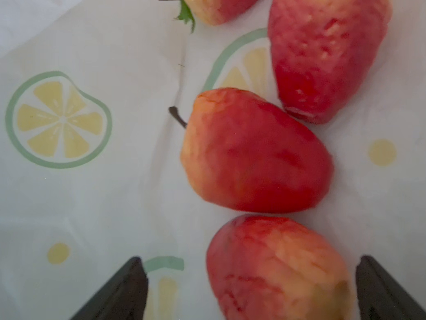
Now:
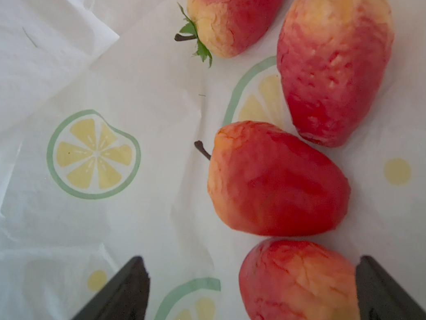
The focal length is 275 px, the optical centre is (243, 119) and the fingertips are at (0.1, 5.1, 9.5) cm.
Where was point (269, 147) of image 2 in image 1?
[254, 115]
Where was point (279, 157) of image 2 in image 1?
[264, 127]
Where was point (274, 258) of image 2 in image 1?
[250, 232]
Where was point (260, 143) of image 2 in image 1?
[245, 109]
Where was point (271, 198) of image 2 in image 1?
[250, 170]
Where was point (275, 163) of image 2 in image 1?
[259, 132]
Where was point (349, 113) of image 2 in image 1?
[339, 88]
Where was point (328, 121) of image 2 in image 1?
[316, 95]
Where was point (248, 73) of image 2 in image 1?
[233, 45]
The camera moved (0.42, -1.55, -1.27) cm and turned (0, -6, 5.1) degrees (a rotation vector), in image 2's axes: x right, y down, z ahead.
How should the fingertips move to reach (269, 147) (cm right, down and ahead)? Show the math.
Match in image 1: (254, 115)
Lens distortion: small
With the camera's turn undone = (254, 115) rotated by (0, 6, -5.1) degrees = (283, 113)
Disparity in y = 113 - 147 = -34 px
Pixels from centre = 113 - 119 = -6 px
Depth = (focal length * move down - pixels from centre * move ahead) / disparity = (275 * (-1.55) - (-6) * (-1.27)) / (-34) = (-426.25 - 7.62) / (-34) = -433.87 / (-34) = 12.8 cm
Right of the camera = (x - centre x) * depth / focal length = (269 - 243) * 12.8 / 275 = 1.2 cm
Down from the camera = (y - centre y) * depth / focal length = (147 - 119) * 12.8 / 275 = 1.3 cm
Offset = (right, down, depth) - fingertips = (1.2, 1.3, 12.8) - (0.1, 5.1, 9.5) = (1.1, -3.8, 3.3) cm
Is that point where the fingertips would close? no
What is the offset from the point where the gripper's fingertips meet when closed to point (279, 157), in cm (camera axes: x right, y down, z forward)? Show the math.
Match in image 1: (264, 127)
Lens distortion: small
With the camera's turn undone = (264, 127) rotated by (0, 6, -5.1) degrees = (294, 124)
Disparity in y = 124 - 157 = -33 px
Pixels from centre = 124 - 119 = 5 px
Depth = (focal length * move down - pixels from centre * move ahead) / disparity = (275 * (-1.55) - 5 * (-1.27)) / (-33) = (-426.25 - (-6.35)) / (-33) = -419.9 / (-33) = 12.7 cm
Right of the camera = (x - centre x) * depth / focal length = (279 - 243) * 12.7 / 275 = 1.7 cm
Down from the camera = (y - centre y) * depth / focal length = (157 - 119) * 12.7 / 275 = 1.8 cm
Offset = (right, down, depth) - fingertips = (1.7, 1.8, 12.7) - (0.1, 5.1, 9.5) = (1.6, -3.3, 3.2) cm
Is that point where the fingertips would close? no
